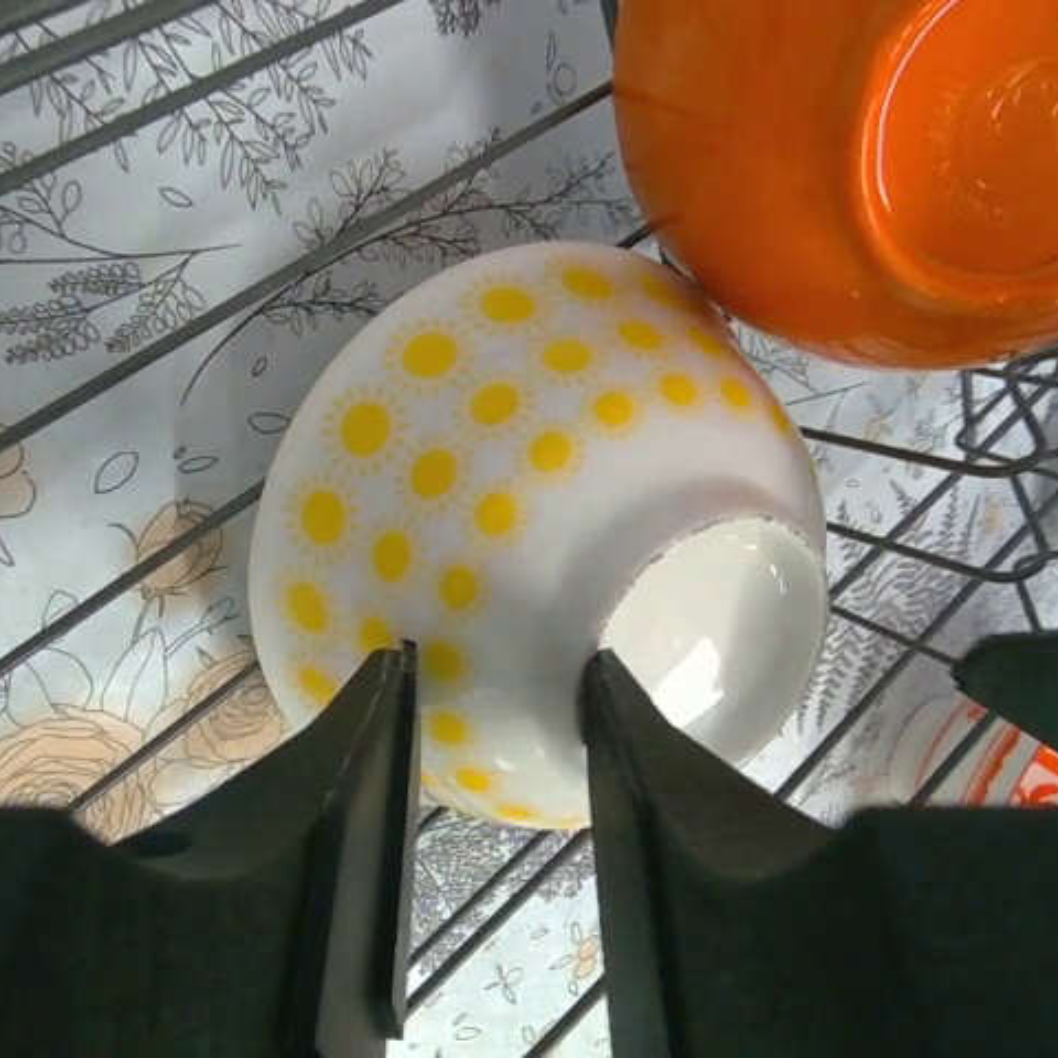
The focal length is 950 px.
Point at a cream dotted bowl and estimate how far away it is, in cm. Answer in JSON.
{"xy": [545, 497], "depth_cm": 13.9}
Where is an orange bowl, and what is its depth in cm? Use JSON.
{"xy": [933, 170], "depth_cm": 13.5}
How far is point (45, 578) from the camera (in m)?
0.171
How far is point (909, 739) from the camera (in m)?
0.407
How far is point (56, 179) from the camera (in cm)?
15.4
